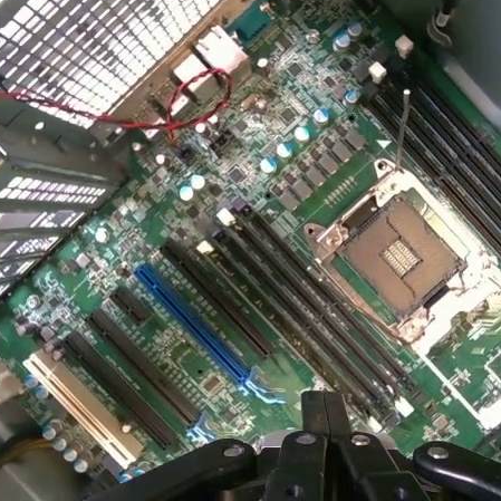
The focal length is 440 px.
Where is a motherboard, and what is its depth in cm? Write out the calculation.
Location: (277, 254)
Edge pixels: (115, 472), (495, 131)
Apparent span = √((495 − 115)² + (472 − 131)²) = 511 px
Physical span ≈ 30.7 cm
Depth = focal length × physical span ÷ apparent span = 440 × 30.7 ÷ 511 = 26.4 cm
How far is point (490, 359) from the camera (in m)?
0.263
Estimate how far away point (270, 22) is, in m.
0.252
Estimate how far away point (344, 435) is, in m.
0.113
